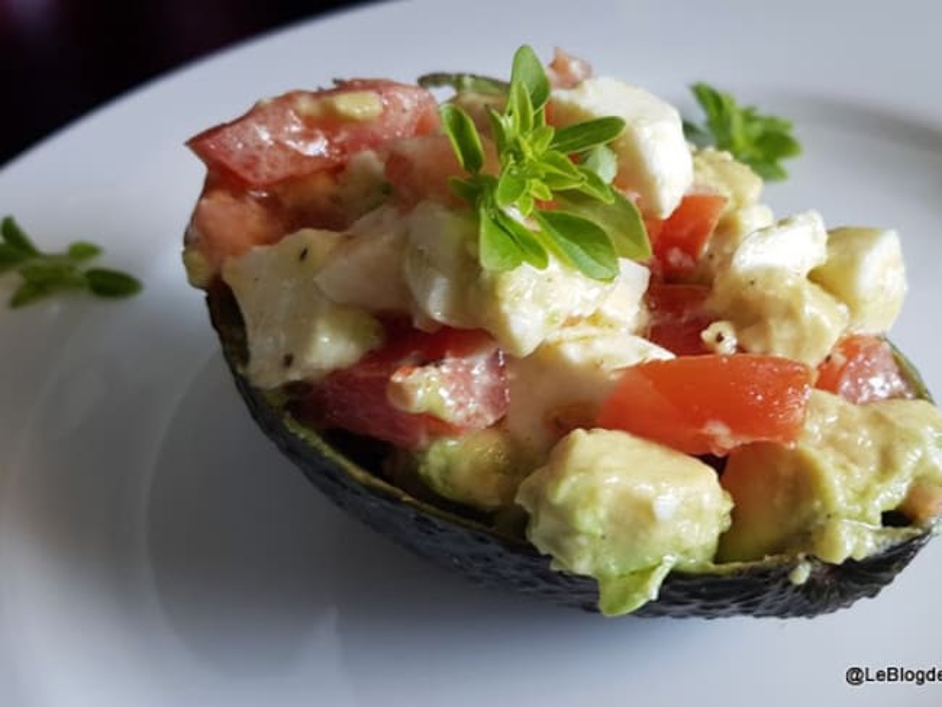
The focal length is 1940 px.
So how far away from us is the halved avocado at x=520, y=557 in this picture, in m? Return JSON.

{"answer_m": 0.259}

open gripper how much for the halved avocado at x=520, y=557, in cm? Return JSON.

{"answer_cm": 6.0}

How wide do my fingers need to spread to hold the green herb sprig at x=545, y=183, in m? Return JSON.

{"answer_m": 0.024}

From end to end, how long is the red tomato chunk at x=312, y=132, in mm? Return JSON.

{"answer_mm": 36}

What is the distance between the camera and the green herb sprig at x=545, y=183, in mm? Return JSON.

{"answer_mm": 258}

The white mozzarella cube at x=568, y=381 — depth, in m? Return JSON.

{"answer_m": 0.261}

